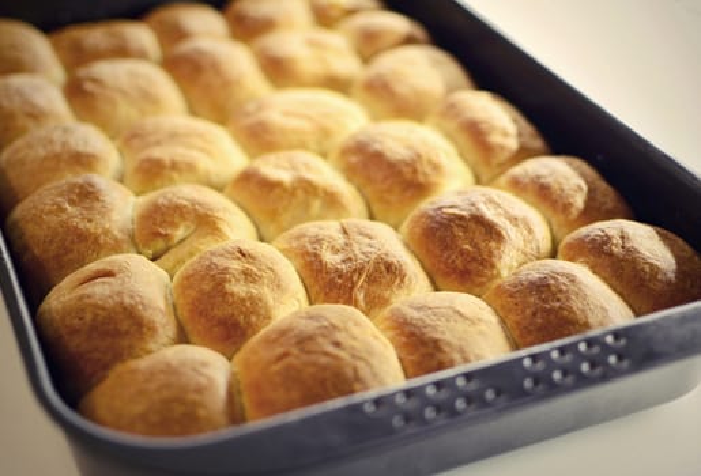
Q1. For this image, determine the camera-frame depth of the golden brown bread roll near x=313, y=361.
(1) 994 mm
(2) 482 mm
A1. 2

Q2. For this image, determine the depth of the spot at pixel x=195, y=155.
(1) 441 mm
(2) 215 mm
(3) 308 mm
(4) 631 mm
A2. 4

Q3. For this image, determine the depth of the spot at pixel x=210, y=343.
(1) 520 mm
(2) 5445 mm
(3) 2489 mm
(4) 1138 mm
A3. 1

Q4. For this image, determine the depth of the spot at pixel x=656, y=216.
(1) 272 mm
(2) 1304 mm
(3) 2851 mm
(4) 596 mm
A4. 4

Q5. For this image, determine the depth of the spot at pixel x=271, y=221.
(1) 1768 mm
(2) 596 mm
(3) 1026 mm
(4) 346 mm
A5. 2

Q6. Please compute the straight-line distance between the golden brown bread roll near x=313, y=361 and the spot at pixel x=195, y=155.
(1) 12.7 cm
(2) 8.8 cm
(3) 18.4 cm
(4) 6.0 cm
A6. 3

